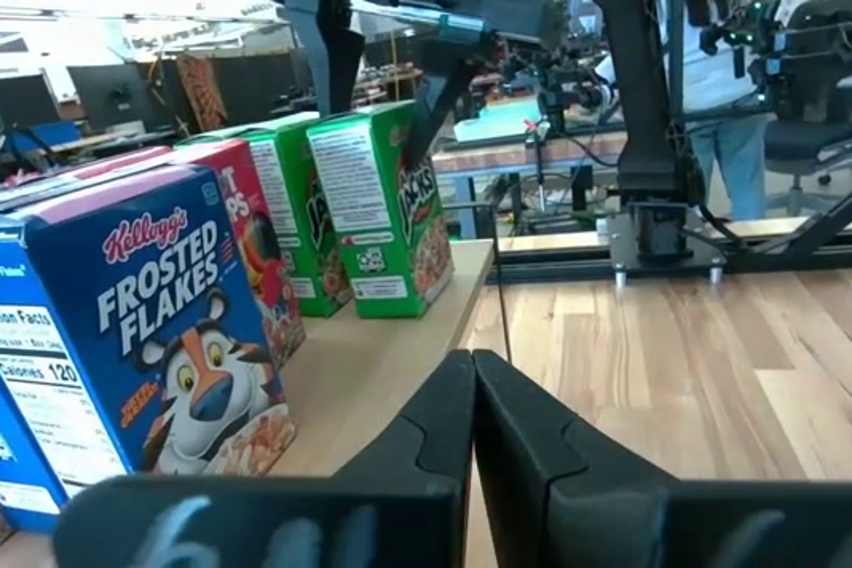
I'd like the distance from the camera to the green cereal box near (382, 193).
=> 28.5 cm
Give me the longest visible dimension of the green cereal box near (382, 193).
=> 12.2 cm
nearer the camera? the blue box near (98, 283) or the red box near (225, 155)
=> the blue box
